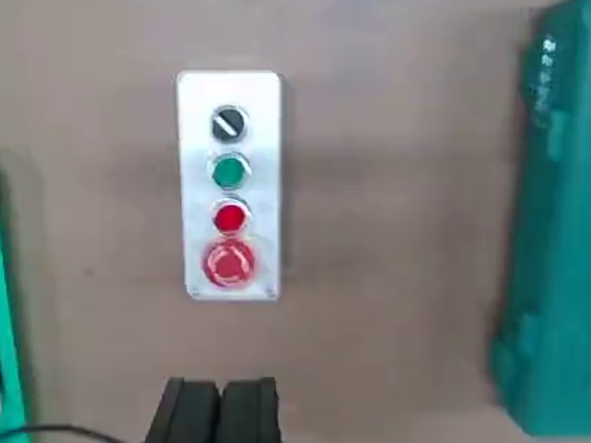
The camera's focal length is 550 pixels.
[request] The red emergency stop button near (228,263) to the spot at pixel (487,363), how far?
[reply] roughly 277 mm
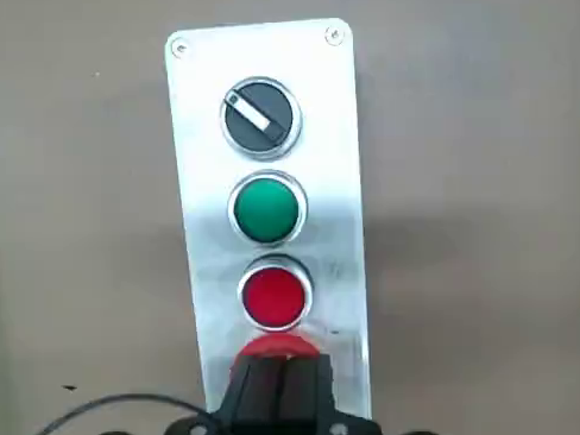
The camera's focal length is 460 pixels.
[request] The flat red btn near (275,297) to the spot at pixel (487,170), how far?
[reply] roughly 138 mm
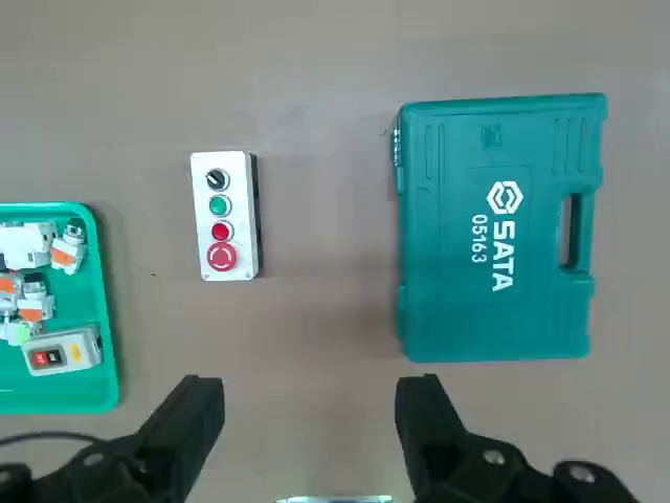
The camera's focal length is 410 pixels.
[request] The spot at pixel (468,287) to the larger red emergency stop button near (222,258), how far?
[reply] roughly 324 mm
